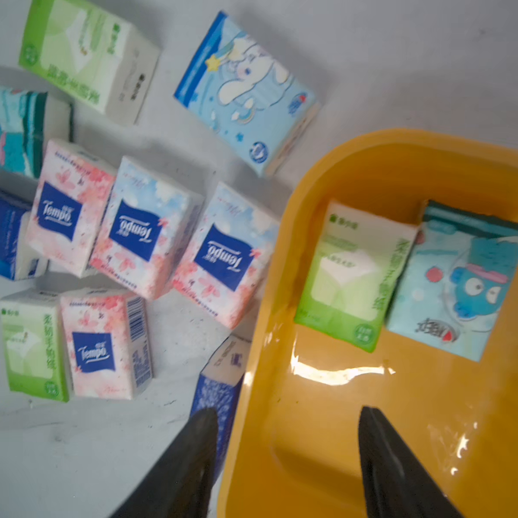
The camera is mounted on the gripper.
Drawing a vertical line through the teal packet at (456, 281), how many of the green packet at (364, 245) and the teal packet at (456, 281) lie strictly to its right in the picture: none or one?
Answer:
None.
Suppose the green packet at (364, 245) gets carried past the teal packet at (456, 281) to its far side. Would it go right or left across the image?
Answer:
Right.
